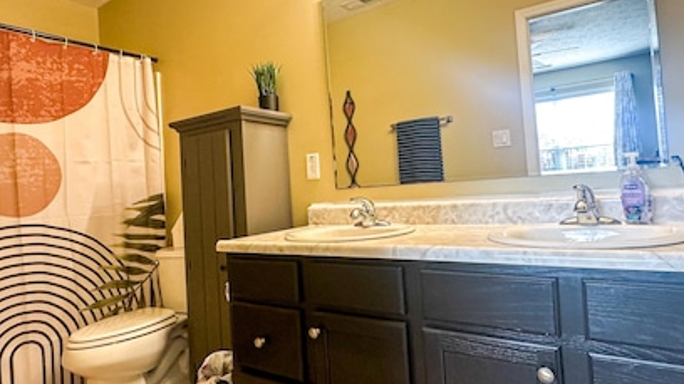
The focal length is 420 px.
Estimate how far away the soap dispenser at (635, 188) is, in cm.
123.1
